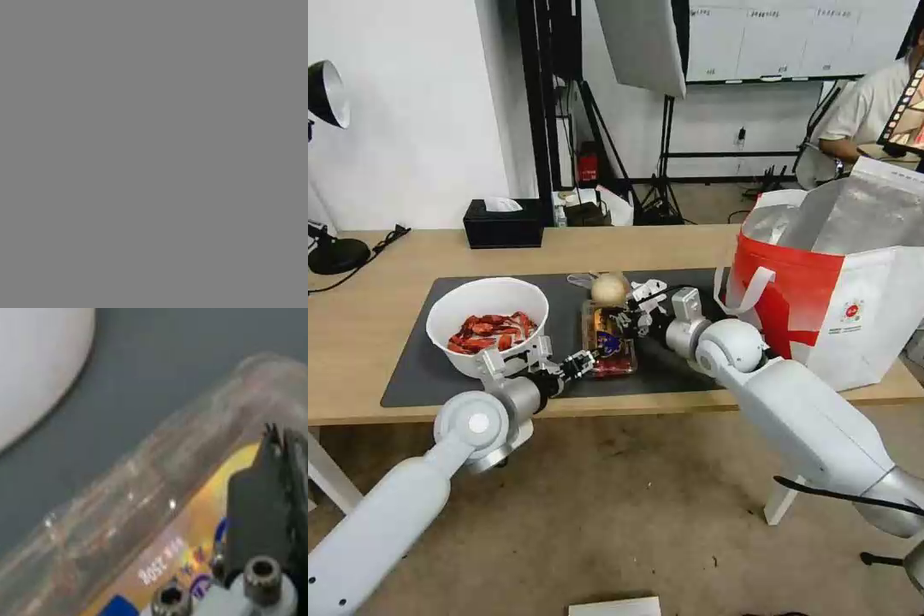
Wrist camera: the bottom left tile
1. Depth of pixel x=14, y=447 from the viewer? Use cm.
about 23.3 centimeters
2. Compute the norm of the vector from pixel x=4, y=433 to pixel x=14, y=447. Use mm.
about 9 millimeters
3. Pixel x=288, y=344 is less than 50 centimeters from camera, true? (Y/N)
Y
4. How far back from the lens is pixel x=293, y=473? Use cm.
about 11.9 centimeters
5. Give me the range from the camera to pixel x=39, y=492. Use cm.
about 21.4 centimeters
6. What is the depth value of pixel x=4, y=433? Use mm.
about 225 millimeters
